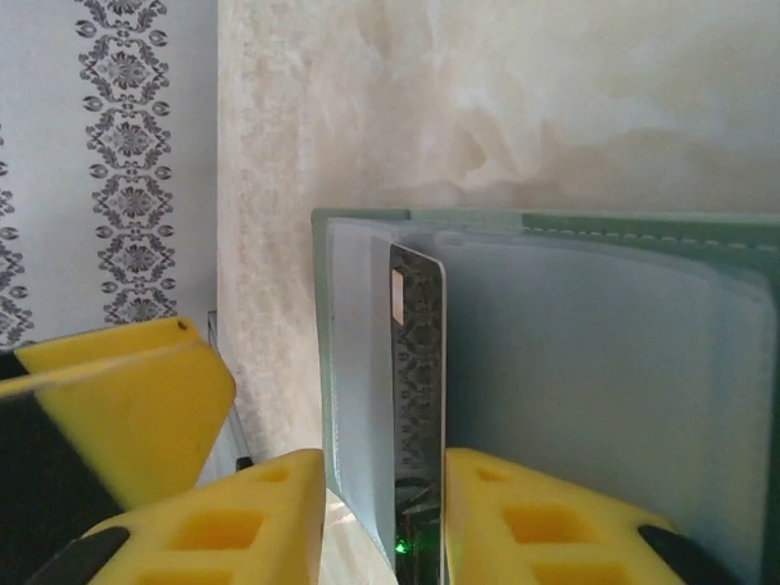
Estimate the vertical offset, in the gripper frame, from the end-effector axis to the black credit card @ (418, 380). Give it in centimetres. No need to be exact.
up 1 cm
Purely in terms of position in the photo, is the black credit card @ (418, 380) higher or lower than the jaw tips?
higher
